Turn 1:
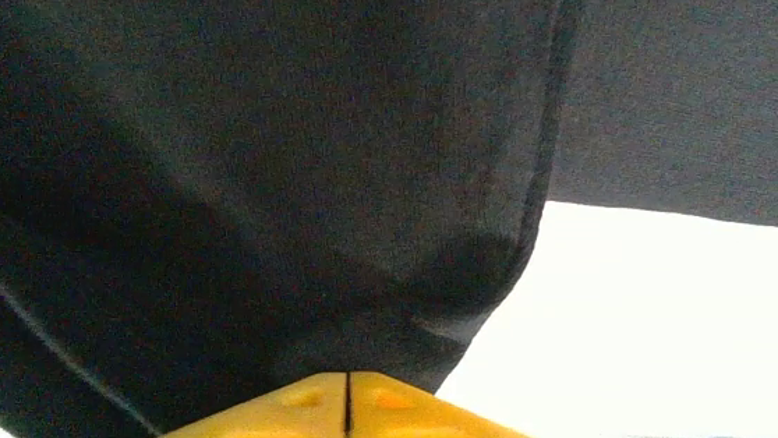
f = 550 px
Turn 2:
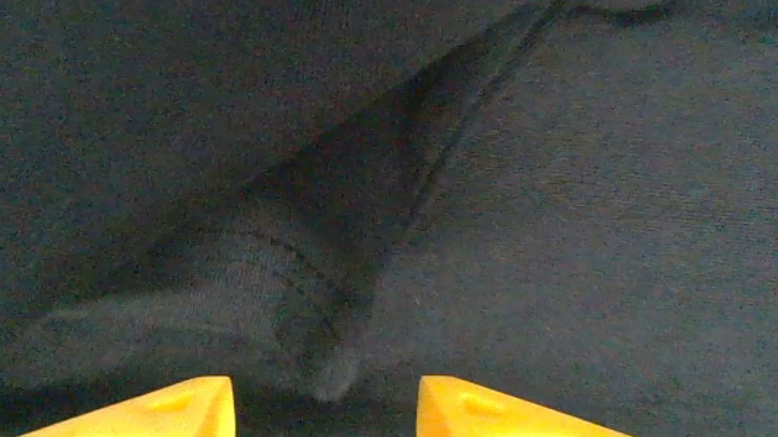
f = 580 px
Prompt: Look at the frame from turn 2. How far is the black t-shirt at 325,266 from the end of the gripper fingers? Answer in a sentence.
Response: The straight-line distance between the gripper tips and the black t-shirt at 325,266 is 31 millimeters.

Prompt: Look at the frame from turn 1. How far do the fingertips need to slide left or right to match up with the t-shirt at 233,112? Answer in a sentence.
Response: The left-right offset of the t-shirt at 233,112 with respect to the end effector is 21 millimeters left.

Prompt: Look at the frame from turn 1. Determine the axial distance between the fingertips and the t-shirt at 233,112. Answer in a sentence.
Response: In the gripper's forward direction, the gap from the tips to the t-shirt at 233,112 measures 30 millimeters.

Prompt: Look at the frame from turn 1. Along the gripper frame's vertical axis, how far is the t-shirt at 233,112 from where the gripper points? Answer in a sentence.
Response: To bring the jaws onto the t-shirt at 233,112 vertically in the wrist view, the gripper should travel 42 millimeters up.

